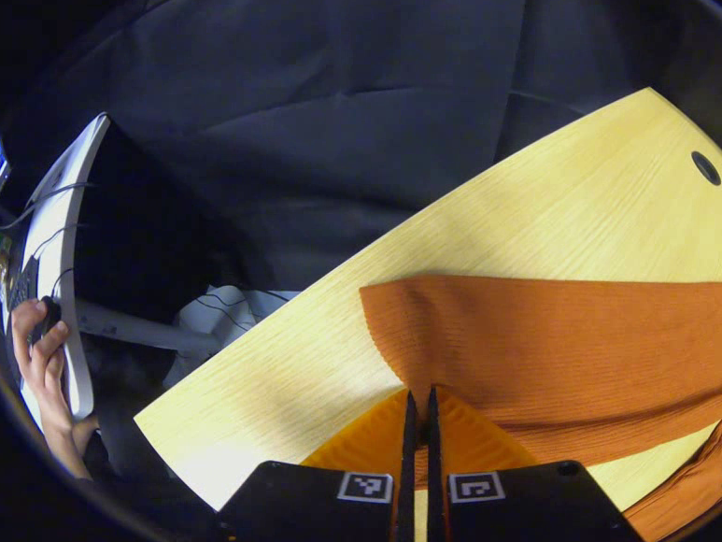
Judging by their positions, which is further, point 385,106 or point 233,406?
point 385,106

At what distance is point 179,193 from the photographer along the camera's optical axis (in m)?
0.700

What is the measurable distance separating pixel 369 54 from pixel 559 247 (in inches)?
16.36

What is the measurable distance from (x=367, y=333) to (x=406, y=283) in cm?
3.6

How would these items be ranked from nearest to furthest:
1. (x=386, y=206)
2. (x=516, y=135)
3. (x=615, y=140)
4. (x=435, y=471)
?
(x=435, y=471) → (x=615, y=140) → (x=516, y=135) → (x=386, y=206)

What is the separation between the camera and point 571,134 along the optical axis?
0.570ft

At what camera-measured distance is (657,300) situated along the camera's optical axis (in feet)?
0.397

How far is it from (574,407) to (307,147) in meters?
0.602

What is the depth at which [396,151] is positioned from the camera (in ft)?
1.738

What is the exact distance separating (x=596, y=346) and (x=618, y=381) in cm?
3.1

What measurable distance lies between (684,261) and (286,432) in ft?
0.997

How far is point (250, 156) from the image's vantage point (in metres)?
0.569

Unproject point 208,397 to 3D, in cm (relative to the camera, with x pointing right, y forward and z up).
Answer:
(-10.1, 15.6, -8.7)

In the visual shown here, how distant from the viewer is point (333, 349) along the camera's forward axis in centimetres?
15.2

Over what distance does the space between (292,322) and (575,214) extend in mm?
187

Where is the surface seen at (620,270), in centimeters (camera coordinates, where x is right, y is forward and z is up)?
(15.8, 13.3, 0.1)

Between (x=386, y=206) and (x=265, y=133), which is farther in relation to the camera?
(x=386, y=206)

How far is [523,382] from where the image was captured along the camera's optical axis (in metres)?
0.126

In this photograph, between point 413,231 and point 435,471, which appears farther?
point 413,231

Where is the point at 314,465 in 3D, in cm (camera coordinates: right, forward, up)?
(-2.0, 7.8, -7.1)

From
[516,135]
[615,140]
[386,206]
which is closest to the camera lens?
[615,140]

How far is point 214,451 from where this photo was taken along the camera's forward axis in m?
0.146

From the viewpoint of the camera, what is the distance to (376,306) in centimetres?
15.0
